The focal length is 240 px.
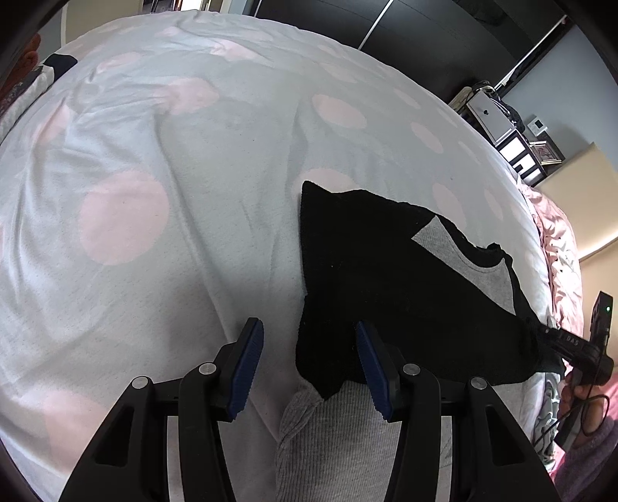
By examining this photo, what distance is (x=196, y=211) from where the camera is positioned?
11.8 centimetres

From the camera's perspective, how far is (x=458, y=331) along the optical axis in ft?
0.544

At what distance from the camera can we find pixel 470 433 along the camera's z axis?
4.6 centimetres

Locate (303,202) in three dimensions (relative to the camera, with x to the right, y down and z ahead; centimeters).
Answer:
(-0.4, -4.0, 15.5)

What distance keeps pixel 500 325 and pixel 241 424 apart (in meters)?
0.262

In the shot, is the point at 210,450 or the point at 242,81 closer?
the point at 210,450

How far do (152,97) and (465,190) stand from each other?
1.342ft

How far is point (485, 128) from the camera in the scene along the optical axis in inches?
30.09

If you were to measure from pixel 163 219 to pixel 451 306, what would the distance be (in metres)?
0.217

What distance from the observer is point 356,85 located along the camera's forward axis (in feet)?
0.948

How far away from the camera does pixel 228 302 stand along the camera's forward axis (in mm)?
111

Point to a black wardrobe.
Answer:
[386,23]

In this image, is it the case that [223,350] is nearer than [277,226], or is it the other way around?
[223,350]

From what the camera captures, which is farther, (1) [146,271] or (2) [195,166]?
(2) [195,166]

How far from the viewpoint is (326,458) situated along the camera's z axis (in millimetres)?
98

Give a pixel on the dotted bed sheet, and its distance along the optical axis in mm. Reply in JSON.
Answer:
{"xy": [154, 173], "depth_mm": 120}

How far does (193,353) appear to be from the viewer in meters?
0.096

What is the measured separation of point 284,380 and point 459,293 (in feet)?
0.545

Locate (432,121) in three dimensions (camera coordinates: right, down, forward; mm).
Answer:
(243, -278, 362)
